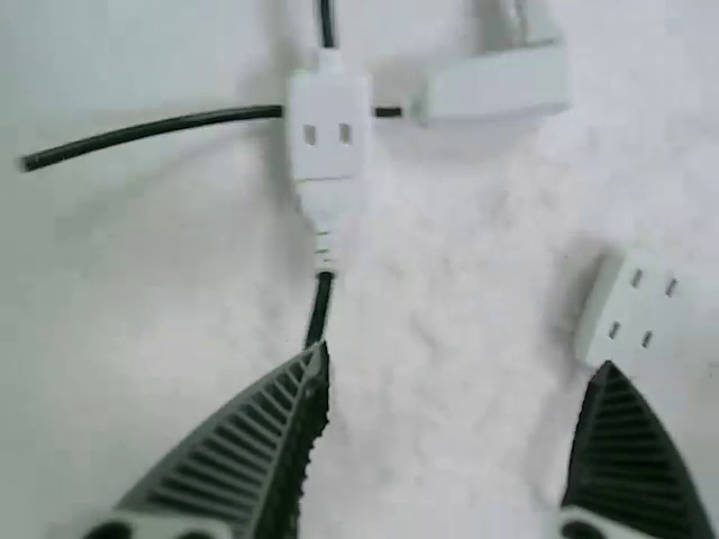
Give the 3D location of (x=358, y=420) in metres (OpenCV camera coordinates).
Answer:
(0.000, 0.066, 0.227)

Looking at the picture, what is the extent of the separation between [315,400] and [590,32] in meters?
0.163

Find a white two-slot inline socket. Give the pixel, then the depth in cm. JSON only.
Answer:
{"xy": [327, 128], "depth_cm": 17.1}

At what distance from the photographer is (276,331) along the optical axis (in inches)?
8.55

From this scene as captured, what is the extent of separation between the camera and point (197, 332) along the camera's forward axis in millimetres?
219

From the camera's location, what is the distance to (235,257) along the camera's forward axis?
20.9cm

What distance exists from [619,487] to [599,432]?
0.043 ft

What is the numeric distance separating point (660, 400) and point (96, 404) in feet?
0.818

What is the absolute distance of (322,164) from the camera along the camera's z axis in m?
0.173

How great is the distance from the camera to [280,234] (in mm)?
206

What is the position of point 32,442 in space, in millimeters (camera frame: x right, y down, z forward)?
(-155, 81, 241)

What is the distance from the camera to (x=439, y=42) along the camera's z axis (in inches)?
7.28

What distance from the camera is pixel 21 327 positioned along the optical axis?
224mm

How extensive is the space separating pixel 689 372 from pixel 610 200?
0.084 m

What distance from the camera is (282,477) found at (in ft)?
0.303
